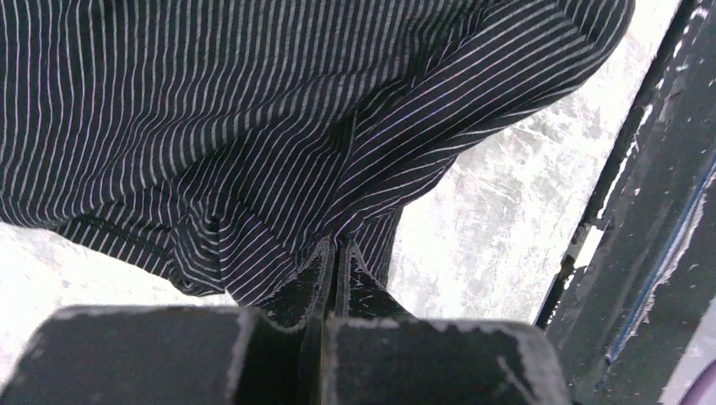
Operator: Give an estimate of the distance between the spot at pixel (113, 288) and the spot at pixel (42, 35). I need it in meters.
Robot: 0.137 m
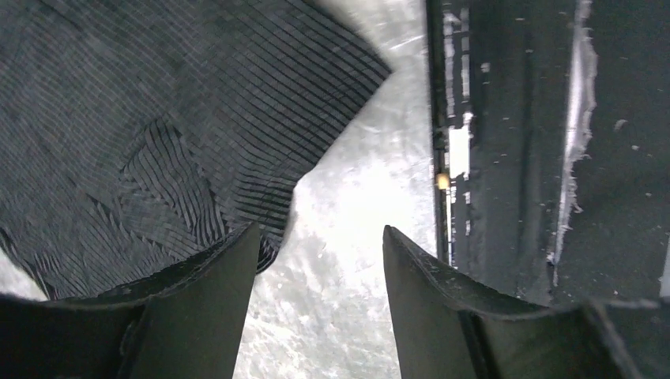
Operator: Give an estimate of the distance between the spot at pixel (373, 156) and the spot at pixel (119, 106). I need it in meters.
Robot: 0.174 m
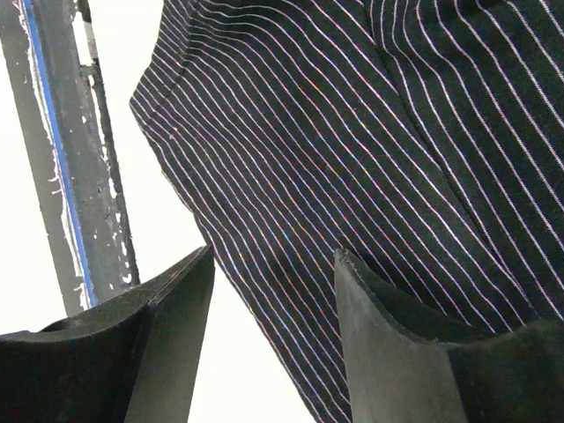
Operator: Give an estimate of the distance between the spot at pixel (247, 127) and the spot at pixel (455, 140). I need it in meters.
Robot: 0.086 m
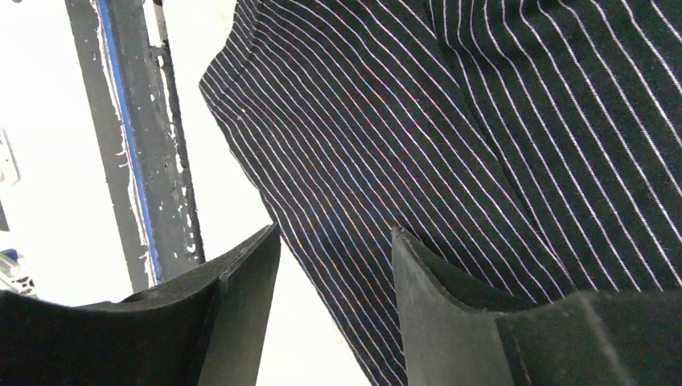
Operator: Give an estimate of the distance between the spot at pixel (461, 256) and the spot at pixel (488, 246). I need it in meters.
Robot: 0.012 m
